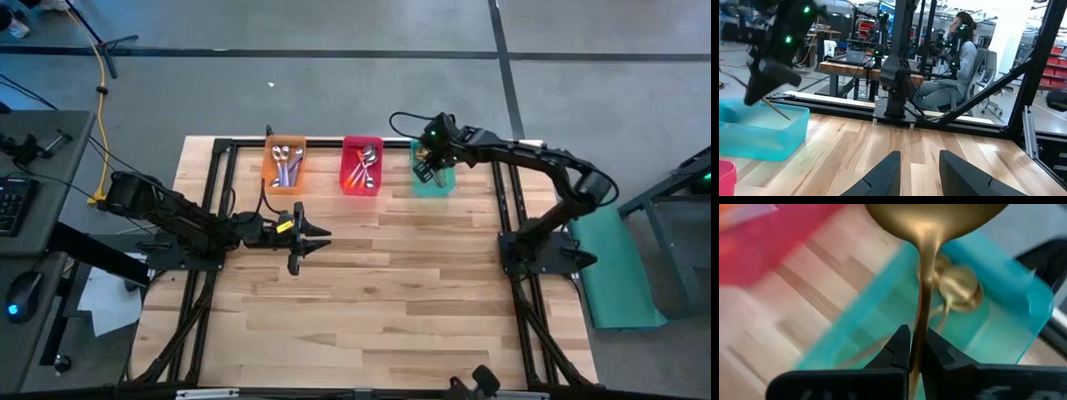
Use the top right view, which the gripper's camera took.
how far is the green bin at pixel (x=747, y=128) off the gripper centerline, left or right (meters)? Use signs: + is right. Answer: -0.272
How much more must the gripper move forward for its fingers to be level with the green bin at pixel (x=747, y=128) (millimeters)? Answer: 242
